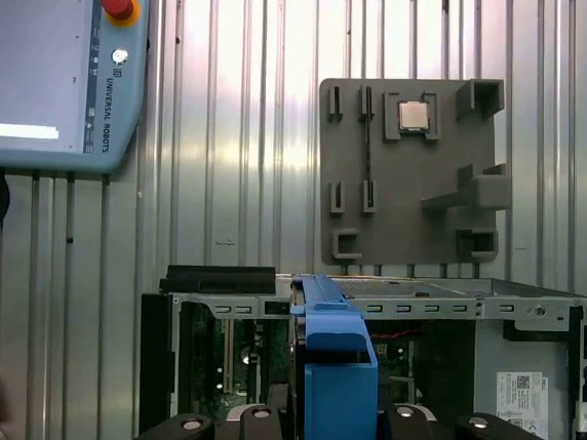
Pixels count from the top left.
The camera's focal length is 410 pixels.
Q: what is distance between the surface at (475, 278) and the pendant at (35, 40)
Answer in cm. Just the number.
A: 56.8
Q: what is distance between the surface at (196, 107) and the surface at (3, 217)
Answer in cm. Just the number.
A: 25.7
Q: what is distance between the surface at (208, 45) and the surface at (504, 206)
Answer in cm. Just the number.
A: 37.0
